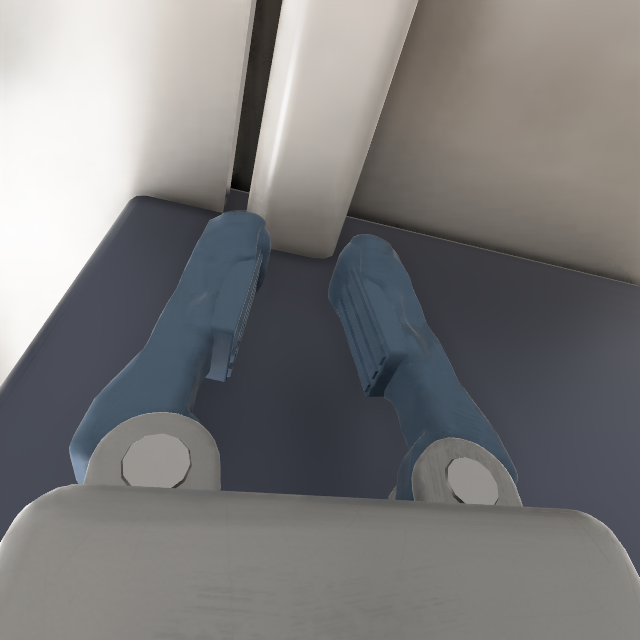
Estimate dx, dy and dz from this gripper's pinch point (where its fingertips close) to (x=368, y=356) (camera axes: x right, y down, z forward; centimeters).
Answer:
(1.6, 2.5, -2.1)

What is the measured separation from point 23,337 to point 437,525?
0.255 meters

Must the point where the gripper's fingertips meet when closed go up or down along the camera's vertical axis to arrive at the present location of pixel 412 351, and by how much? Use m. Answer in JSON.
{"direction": "down", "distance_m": 0.024}

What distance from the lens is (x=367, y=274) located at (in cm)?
10.8

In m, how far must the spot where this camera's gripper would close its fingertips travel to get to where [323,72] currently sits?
0.063

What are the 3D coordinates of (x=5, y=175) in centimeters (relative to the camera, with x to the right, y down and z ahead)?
(-12.8, -5.9, 17.9)

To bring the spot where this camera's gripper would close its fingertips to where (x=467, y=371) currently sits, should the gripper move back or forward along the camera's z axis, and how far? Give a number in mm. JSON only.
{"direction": "forward", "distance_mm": 33}

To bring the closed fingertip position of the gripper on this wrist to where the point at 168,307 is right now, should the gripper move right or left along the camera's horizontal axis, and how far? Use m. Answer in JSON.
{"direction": "left", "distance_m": 0.024}

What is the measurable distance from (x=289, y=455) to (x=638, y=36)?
21.1 cm

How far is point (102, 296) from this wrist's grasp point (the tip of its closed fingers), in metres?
0.064

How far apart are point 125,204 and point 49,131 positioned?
0.036 m

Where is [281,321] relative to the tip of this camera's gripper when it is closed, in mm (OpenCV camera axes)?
(-8, 17, 27)

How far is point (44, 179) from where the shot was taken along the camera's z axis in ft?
0.593

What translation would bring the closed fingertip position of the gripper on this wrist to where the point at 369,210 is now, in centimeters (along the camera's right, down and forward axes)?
(3.1, -3.9, 10.4)

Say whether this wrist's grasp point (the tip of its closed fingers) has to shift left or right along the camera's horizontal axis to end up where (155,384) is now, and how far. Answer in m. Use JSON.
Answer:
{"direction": "left", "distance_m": 0.022}

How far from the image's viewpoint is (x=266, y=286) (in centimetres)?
16.1

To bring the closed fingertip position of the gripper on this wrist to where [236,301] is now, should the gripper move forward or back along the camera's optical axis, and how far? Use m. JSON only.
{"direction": "back", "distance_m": 0.030}

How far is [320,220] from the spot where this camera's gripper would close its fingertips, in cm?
5.5

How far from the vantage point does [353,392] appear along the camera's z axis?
5.26 inches

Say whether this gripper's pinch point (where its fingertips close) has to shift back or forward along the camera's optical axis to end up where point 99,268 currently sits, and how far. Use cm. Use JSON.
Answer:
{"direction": "forward", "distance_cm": 2.3}
